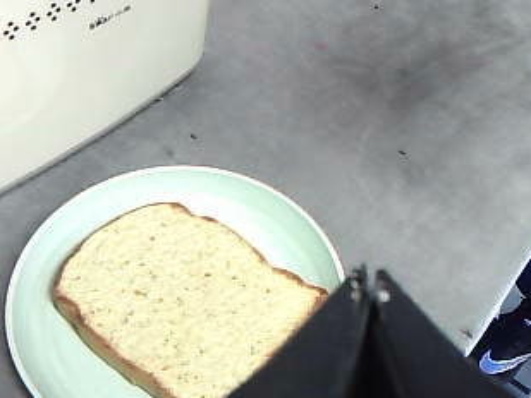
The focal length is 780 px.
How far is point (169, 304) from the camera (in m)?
0.47
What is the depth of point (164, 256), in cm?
49.0
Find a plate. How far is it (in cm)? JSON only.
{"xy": [83, 393], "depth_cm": 44.2}
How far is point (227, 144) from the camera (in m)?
0.59
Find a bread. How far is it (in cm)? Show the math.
Pixel: (167, 292)
Edges: (117, 368), (236, 233)
Apparent size = sqrt((236 - 117)**2 + (368 - 233)**2) = 180 px
Actual size ~ 11.1 cm
Distance = focal length * actual size / apparent size = 780 * 11.1 / 180 = 48.1 cm
